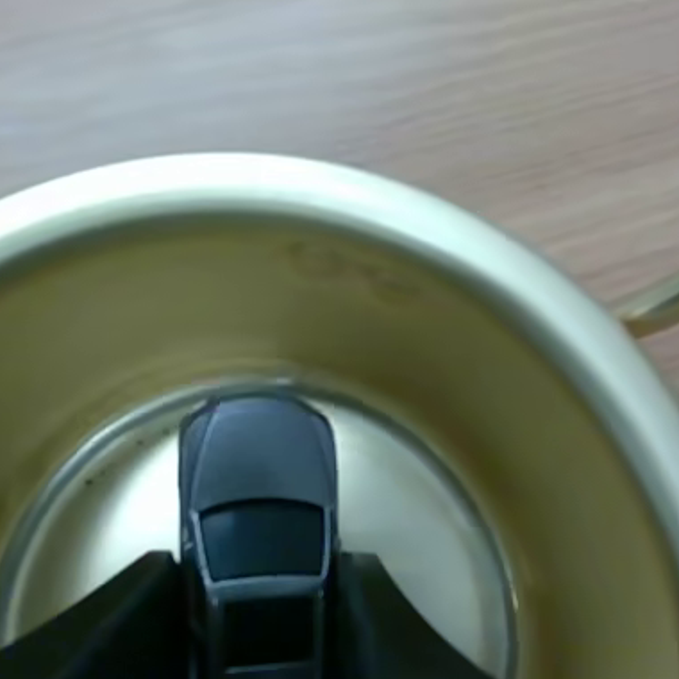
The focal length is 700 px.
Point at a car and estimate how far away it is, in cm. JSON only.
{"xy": [256, 451], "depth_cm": 10.8}
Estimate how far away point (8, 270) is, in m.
0.116
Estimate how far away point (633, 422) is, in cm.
10.6
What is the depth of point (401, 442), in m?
0.168
